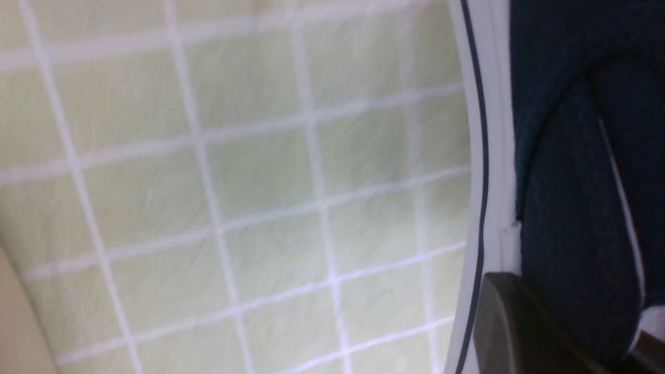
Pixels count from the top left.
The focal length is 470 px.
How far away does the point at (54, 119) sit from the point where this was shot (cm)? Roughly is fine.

I'd say 19 centimetres.

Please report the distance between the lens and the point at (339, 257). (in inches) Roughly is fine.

9 inches from the camera.

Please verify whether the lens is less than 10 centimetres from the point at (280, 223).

No.

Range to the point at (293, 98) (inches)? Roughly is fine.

It's 8 inches away.

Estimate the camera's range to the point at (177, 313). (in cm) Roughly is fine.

About 22 centimetres from the camera.

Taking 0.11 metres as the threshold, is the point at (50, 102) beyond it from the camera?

Yes.

